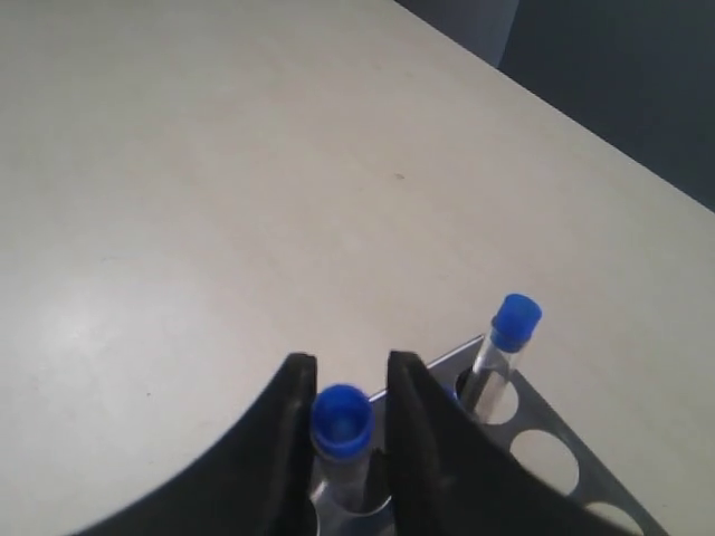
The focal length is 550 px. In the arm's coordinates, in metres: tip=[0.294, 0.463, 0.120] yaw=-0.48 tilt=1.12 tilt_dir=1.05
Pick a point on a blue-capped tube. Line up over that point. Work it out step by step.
Blue-capped tube: pixel (515, 323)
Spot straight below the gripper: (336, 483)
Gap right in the picture ≈ 0.050 m
Gap up in the picture ≈ 0.038 m
Picture right, in the arm's axes = (cos(yaw), sin(yaw)) = (cos(-0.48), sin(-0.48)) = (0.887, -0.462)
Picture up, in the arm's axes = (-sin(yaw), cos(yaw)) = (0.462, 0.887)
Move = gap right * picture right + gap up * picture up = 0.050 * (0.887, -0.462) + 0.038 * (0.462, 0.887) = (0.062, 0.011) m
Goal = tip + move = (0.294, 0.463) + (0.062, 0.011) = (0.356, 0.474) m
Length of the move = sqrt(0.062^2 + 0.011^2) = 0.063 m
Already lined up (within 0.02 m)? 0.063 >= 0.02, so no
